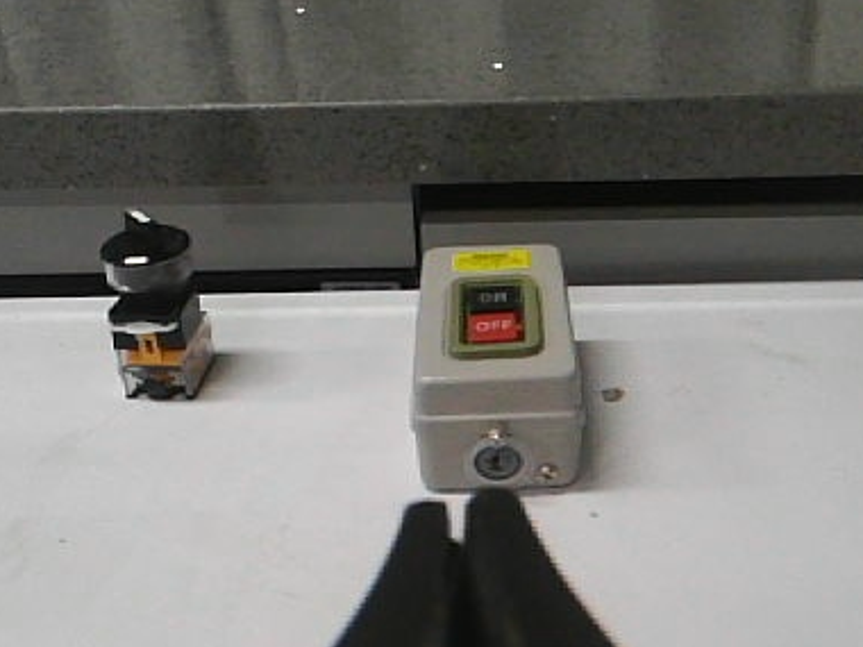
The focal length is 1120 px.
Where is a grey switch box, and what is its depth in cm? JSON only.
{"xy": [496, 359], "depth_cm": 38.4}
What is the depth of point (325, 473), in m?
0.414
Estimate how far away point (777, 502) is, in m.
0.387
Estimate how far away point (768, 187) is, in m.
0.521
